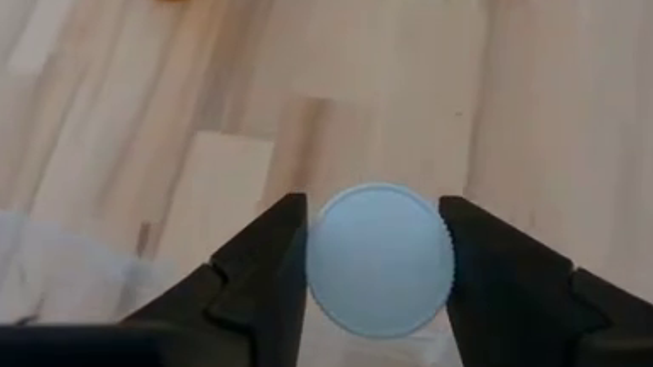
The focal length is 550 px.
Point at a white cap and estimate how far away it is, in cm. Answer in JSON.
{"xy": [381, 254], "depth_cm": 9.0}
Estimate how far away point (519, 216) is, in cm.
24.5
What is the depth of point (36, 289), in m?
0.250
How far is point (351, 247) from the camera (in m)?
0.091
